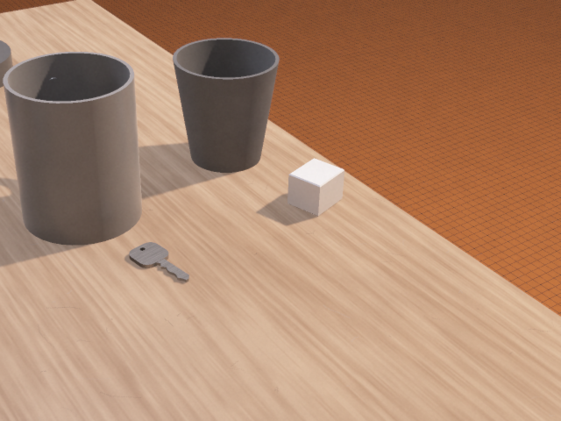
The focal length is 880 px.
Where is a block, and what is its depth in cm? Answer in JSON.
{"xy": [316, 187], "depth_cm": 67.7}
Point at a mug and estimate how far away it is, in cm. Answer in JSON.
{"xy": [75, 146], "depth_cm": 60.3}
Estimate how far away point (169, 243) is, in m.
0.651
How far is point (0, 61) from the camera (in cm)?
86.6
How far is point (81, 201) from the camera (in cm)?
62.6
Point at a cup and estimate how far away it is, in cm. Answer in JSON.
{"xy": [225, 103], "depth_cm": 69.8}
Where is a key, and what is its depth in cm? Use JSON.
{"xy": [154, 258], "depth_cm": 62.9}
